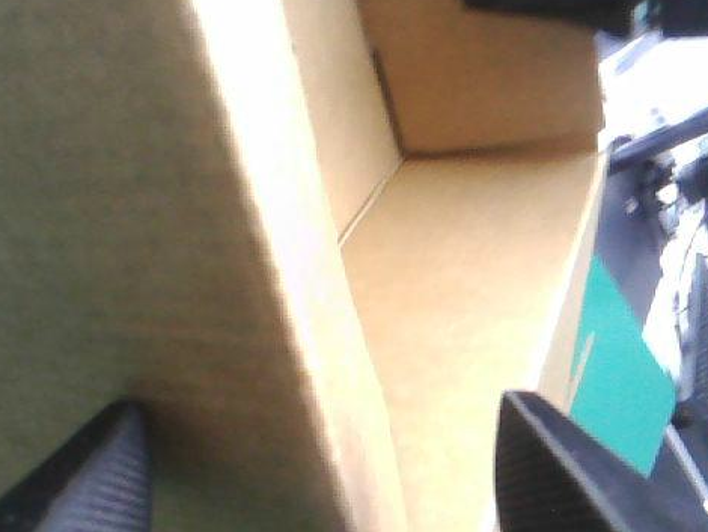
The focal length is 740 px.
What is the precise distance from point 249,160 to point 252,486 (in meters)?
0.06

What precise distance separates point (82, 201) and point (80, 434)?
32 millimetres

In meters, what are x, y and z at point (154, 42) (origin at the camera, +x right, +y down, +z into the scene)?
(-0.022, -0.025, 0.081)

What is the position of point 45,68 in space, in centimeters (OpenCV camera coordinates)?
(-3.7, -2.4, 8.8)

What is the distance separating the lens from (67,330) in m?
0.11

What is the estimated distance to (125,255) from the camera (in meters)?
0.10

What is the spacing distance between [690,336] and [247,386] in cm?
78.7

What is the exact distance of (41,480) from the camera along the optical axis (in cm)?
8.9

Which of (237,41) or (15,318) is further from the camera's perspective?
(15,318)

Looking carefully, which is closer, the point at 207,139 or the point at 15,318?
the point at 207,139

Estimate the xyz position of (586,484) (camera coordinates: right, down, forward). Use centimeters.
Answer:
(2.7, 2.5, 8.9)

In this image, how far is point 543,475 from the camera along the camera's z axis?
100mm

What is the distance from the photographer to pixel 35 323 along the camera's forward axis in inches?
4.56

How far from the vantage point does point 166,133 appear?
0.09 m

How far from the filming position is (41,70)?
0.09 meters

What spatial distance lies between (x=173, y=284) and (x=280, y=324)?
0.052ft

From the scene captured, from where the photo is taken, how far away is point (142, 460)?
0.368 feet

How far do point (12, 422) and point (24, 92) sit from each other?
0.07 m

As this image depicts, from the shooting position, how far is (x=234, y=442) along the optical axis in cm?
11.2
